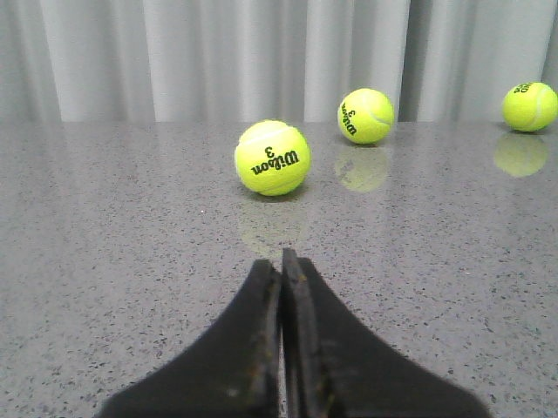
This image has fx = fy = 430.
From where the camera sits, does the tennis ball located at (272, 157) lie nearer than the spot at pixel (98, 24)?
yep
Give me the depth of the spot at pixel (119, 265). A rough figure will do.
0.28 m
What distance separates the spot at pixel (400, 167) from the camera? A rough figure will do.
0.45 m
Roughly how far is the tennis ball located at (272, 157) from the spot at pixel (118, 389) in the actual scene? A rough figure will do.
0.21 m
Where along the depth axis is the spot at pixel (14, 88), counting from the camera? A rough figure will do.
0.64 m
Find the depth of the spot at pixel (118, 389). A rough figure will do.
0.19 m
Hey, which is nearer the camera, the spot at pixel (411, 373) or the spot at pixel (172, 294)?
the spot at pixel (411, 373)
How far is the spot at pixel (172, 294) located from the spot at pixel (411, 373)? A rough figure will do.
0.21 m
